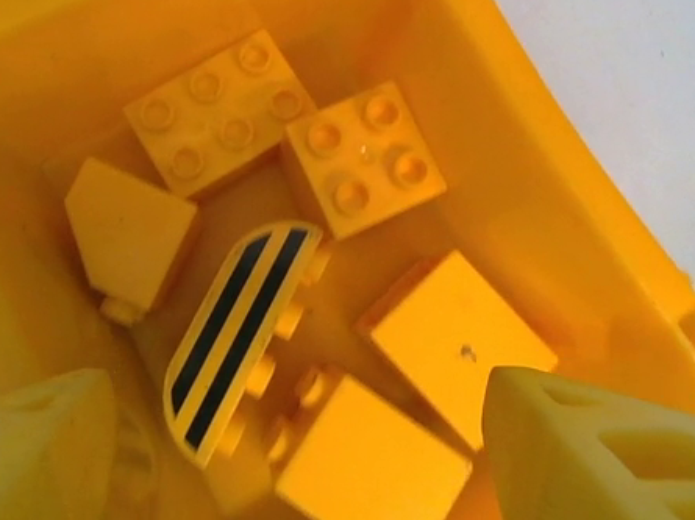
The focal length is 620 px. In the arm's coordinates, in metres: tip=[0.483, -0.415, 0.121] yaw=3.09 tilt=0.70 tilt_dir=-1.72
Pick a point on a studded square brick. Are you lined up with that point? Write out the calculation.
Studded square brick: pixel (366, 156)
Going straight down, the gripper lands at: (279, 371)
Error right in the picture ≈ 0.021 m
Error up in the picture ≈ 0.051 m
Picture right, in the arm's axes = (cos(yaw), sin(yaw)) = (cos(3.09), sin(3.09)) = (-0.999, 0.052)
Picture up, in the arm's axes = (-sin(yaw), cos(yaw)) = (-0.052, -0.999)
Move = error right × picture right + error up × picture up = 0.021 × (-0.999, 0.052) + 0.051 × (-0.052, -0.999) = (-0.024, -0.050) m
Target = tip + move = (0.483, -0.415) + (-0.024, -0.050) = (0.459, -0.465) m
Distance to move = √((-0.024)² + (-0.050)²) = 0.055 m
Lined up (within 0.02 m)? 0.055 ≥ 0.02, so no
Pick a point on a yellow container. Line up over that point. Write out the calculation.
Yellow container: pixel (523, 127)
Going straight down, the gripper lands at: (279, 371)
Error right in the picture ≈ 0.047 m
Error up in the picture ≈ 0.048 m
Picture right, in the arm's axes = (cos(yaw), sin(yaw)) = (cos(3.09), sin(3.09)) = (-0.999, 0.052)
Picture up, in the arm's axes = (-sin(yaw), cos(yaw)) = (-0.052, -0.999)
Move = error right × picture right + error up × picture up = 0.047 × (-0.999, 0.052) + 0.048 × (-0.052, -0.999) = (-0.049, -0.046) m
Target = tip + move = (0.483, -0.415) + (-0.049, -0.046) = (0.434, -0.461) m
Distance to move = √((-0.049)² + (-0.046)²) = 0.067 m
Lined up already (within 0.02 m)? 0.067 ≥ 0.02, so no
